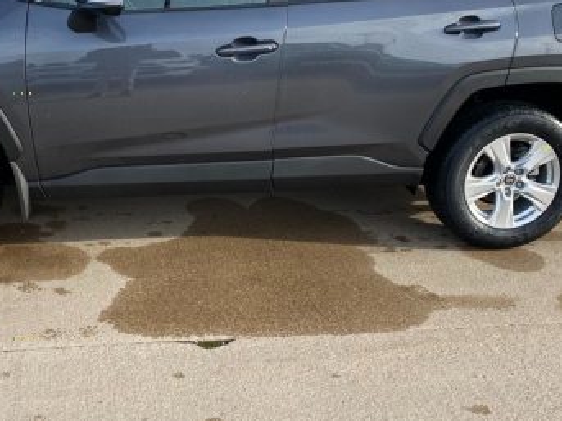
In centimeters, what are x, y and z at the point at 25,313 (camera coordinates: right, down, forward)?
(-113, 46, 343)

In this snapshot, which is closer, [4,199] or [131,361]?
[131,361]

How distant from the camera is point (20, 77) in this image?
136 inches

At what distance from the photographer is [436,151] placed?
417 cm

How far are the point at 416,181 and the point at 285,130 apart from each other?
0.81 meters

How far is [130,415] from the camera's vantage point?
9.32 feet

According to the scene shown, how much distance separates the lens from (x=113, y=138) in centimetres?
365

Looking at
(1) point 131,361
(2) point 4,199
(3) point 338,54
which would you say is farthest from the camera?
(2) point 4,199

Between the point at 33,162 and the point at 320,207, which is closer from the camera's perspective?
the point at 33,162

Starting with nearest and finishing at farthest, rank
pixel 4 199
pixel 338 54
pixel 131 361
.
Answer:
pixel 131 361 → pixel 338 54 → pixel 4 199

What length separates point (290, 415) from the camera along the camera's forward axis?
9.52 feet

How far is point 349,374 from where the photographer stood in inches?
125

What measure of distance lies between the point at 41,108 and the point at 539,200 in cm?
259

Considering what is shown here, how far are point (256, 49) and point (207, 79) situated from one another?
0.87 ft

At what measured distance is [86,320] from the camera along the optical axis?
342cm

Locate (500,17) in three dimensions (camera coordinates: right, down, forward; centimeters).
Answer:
(107, -95, 390)

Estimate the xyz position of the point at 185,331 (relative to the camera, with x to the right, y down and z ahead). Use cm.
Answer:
(-41, 52, 339)

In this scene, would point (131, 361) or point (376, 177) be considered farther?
point (376, 177)

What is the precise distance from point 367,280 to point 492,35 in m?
1.34

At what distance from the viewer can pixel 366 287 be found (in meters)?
3.87

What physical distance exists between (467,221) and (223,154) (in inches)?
52.8

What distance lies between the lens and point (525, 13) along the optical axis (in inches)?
155

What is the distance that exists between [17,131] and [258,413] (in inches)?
67.0
